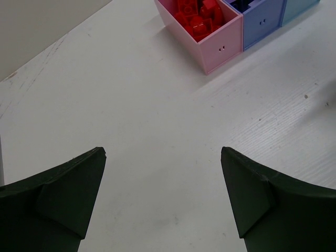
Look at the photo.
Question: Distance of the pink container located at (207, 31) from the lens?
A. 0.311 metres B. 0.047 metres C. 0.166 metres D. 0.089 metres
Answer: A

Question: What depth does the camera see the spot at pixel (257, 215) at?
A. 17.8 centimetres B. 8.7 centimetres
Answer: B

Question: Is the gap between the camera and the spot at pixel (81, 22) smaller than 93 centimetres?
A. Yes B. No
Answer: A

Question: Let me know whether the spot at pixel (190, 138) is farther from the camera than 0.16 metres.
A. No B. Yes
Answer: B

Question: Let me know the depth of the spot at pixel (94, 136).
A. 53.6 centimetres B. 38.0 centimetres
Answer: B

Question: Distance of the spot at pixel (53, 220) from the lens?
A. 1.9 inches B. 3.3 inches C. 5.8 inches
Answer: B

